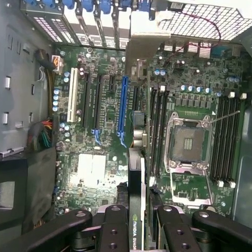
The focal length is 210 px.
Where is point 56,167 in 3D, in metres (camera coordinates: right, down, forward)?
(-0.115, 0.069, 0.345)

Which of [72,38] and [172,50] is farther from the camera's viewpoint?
[172,50]

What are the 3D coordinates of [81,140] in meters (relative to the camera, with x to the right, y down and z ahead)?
(-0.073, 0.024, 0.342)

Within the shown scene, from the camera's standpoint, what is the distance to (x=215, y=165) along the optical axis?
0.347 meters

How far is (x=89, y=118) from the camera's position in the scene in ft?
1.118

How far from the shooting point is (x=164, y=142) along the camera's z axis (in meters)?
0.345

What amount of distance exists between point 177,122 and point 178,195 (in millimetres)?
125

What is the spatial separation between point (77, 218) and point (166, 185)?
276 mm

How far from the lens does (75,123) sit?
34.0cm

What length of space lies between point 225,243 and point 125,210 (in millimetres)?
48

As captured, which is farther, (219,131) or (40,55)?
(219,131)

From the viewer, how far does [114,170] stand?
13.61 inches

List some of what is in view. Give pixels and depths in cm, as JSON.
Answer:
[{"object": "gpu", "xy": [137, 194], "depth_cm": 13.4}, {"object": "bare processor socket", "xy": [189, 142], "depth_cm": 34.5}]

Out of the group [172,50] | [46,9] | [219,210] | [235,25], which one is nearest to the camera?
[46,9]

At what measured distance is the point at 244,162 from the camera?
0.336 meters

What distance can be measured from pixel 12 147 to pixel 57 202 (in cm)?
15.1

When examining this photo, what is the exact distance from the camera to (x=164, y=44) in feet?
1.062

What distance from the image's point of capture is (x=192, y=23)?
0.260m
